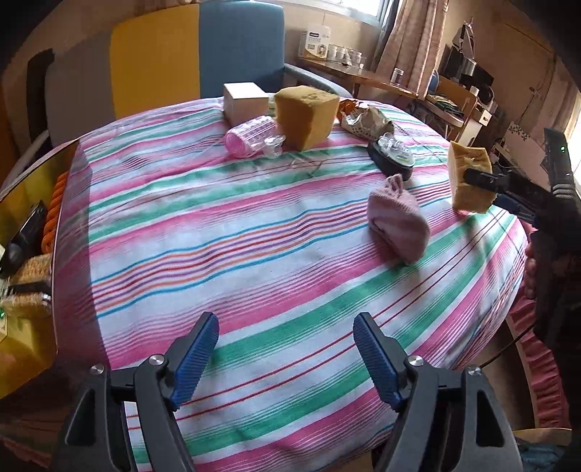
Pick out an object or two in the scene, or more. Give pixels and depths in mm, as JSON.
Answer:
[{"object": "white box", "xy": [243, 99], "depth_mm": 253}, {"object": "pink knitted sock", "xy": [398, 225], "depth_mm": 163}, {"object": "pink plastic case", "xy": [250, 136], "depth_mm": 225}, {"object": "snack bag", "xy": [367, 121], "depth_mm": 297}]

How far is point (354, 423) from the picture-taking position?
0.09 metres

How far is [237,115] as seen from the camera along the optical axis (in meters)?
0.27

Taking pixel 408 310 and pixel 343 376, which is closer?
pixel 343 376

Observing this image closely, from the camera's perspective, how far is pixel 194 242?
0.514 ft

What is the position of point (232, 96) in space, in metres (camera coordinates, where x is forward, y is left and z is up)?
(0.254, 0.077, 0.190)

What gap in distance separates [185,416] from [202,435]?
0.01 metres

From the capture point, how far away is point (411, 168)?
0.823 ft

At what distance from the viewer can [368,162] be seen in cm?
27.6

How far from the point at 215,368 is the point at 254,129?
23.4 centimetres

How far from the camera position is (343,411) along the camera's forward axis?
9.6 cm

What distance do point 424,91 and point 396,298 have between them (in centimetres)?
167.4

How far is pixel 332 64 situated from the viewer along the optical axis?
89.4 cm

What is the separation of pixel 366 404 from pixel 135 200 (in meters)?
0.25

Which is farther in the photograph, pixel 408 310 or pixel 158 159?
pixel 158 159

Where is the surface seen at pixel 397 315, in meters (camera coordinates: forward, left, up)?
(0.139, -0.076, -0.055)

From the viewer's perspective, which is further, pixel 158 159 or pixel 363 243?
pixel 158 159

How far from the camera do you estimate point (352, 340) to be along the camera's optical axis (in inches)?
4.91
